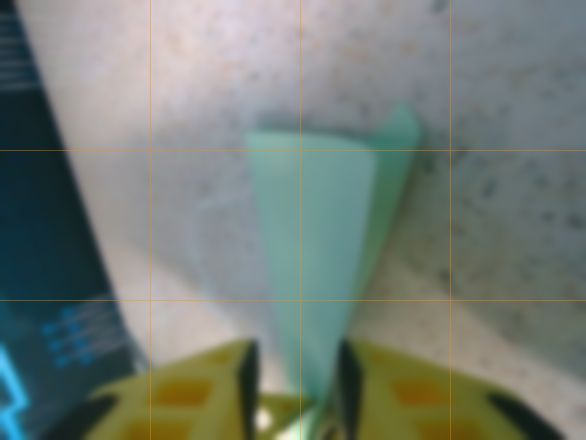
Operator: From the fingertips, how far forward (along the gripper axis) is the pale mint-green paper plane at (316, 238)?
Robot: 2.0 inches
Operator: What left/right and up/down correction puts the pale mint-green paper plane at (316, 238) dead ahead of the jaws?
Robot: Right 0.3 inches and up 0.3 inches
